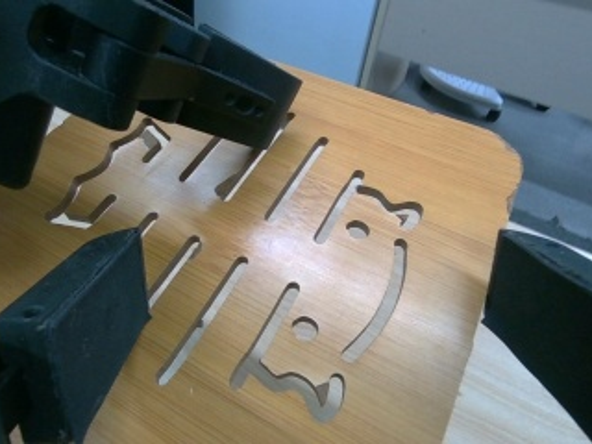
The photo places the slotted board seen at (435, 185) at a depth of 10.9 cm.
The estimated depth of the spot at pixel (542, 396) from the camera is 25.0 cm.
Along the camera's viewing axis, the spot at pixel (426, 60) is 132.4 cm out.
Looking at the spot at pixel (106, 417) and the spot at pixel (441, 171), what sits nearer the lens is the spot at pixel (106, 417).
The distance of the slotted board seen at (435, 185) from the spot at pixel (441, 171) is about 0.6 cm.
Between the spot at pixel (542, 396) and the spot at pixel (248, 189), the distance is 24.5 cm.
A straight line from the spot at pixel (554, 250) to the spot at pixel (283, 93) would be 7.7 cm long.
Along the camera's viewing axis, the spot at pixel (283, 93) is 11.5 cm out.
